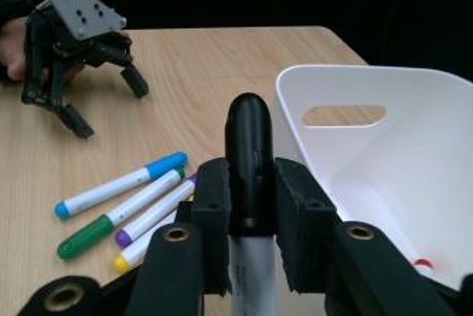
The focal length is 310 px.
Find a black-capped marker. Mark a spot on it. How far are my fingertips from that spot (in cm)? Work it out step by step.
Where the fingertips would meet: at (249, 179), depth ~ 11.2 cm
Black-capped marker: at (249, 143), depth ~ 10.4 cm
Ahead = object depth - fingertip depth = 10.4 - 11.2 = -0.8 cm
Right of the fingertips ~ 0.0 cm
Down from the fingertips ~ -1.3 cm
Total distance = sqrt(ahead**2 + right**2 + down**2) = sqrt((-0.8)**2 + 0.0**2 + (-1.3)**2) = 1.5 cm
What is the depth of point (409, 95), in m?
0.268
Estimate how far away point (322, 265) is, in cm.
7.6
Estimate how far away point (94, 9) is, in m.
0.294
